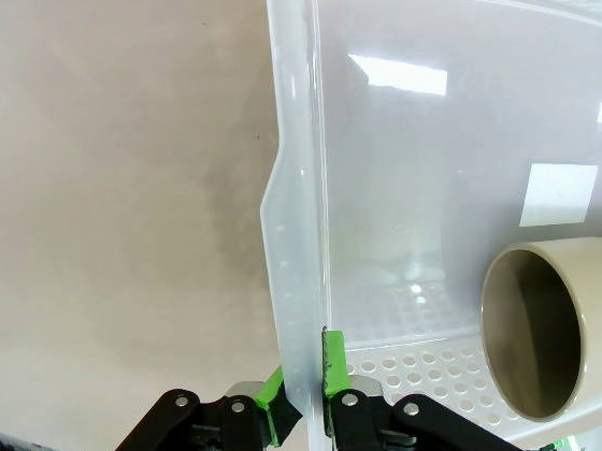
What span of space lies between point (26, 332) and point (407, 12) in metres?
0.29

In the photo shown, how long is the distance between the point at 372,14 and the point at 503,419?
20.9 cm

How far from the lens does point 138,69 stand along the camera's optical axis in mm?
145

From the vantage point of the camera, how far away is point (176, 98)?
0.15m

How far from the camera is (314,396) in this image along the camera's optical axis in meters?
0.12

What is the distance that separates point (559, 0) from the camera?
125 mm

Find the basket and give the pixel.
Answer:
(296, 192)

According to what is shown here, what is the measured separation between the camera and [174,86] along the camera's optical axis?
0.15 meters

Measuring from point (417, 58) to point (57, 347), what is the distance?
10.74 inches

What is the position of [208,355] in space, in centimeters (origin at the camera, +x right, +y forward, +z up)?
(-5.6, 22.2, -7.9)

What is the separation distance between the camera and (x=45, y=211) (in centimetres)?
17.5

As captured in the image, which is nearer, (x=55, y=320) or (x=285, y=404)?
(x=285, y=404)

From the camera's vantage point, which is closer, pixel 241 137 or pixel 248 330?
pixel 241 137

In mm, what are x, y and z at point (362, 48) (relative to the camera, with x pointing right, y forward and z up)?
(24, 141, 70)

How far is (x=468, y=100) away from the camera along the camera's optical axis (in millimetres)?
152

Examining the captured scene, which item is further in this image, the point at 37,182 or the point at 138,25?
the point at 37,182

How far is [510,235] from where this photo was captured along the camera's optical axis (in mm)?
186
